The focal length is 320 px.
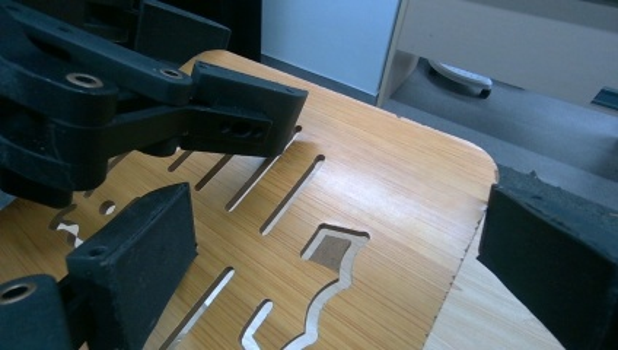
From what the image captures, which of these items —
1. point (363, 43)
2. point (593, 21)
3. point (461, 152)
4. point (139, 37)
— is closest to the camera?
point (461, 152)

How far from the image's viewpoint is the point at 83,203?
100 millimetres

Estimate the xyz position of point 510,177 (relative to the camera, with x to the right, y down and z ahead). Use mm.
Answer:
(865, 11, 1340)

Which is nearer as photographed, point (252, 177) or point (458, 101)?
point (252, 177)

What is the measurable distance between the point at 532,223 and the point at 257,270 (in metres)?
0.066

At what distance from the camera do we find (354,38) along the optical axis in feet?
4.925

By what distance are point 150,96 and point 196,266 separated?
0.045 metres

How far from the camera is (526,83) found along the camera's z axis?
1250 mm

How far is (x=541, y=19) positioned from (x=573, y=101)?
34.0 cm

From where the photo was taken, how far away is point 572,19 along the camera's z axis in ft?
3.502

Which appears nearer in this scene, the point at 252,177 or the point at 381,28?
the point at 252,177

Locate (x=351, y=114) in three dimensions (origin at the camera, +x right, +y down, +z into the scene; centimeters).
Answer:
(1.5, -2.0, 10.5)

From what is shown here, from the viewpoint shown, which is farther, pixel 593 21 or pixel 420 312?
pixel 593 21

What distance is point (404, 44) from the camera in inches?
56.23

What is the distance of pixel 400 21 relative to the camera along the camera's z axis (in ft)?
4.464

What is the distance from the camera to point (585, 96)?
3.839 ft

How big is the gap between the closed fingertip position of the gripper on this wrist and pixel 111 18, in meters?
0.111

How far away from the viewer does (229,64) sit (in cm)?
14.7

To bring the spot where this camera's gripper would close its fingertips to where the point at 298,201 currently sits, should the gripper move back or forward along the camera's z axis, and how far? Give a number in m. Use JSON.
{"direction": "back", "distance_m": 0.021}

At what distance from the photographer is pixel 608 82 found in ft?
3.644

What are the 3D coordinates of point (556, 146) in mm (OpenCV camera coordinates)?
(1210, -137, 1530)

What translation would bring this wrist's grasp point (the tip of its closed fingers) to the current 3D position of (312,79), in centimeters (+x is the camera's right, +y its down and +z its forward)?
(1.8, -53.7, 165.1)

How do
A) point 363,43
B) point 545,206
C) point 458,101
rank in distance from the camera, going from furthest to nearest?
1. point 458,101
2. point 363,43
3. point 545,206

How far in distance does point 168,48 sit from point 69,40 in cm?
9.3

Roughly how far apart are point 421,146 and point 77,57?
0.087m

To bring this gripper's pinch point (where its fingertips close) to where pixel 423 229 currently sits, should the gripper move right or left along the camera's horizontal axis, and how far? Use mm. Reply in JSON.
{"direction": "right", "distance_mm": 21}

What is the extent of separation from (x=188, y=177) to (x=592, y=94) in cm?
153.9
